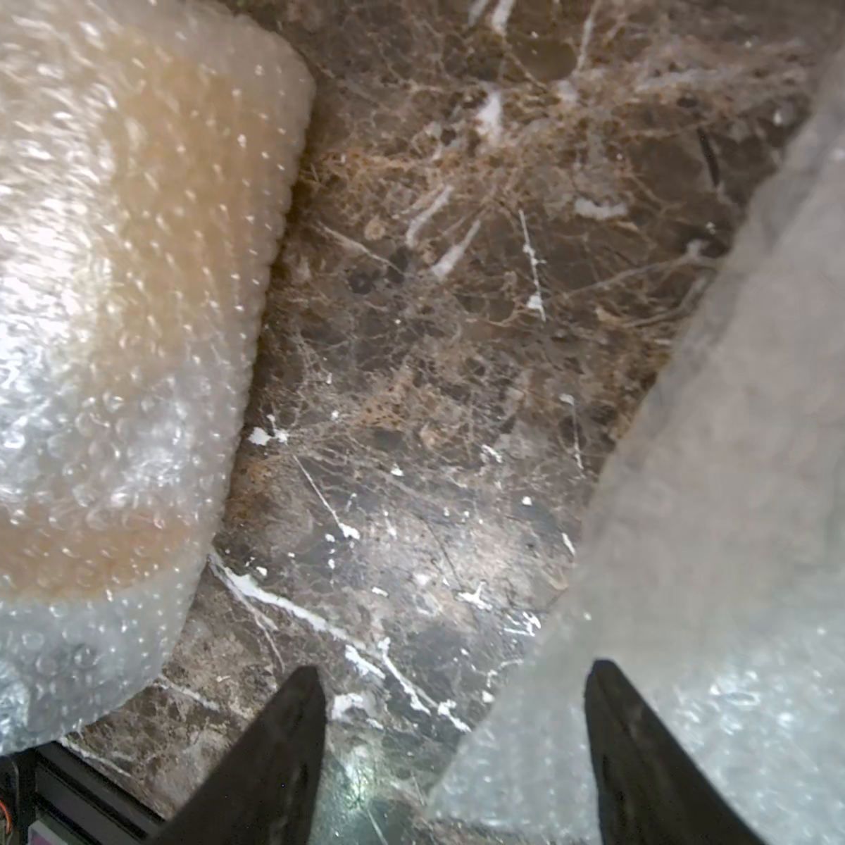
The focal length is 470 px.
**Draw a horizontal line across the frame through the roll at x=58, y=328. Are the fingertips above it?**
Nope

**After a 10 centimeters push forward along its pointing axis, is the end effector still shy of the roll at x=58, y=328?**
Nope

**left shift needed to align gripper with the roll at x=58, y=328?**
Yep

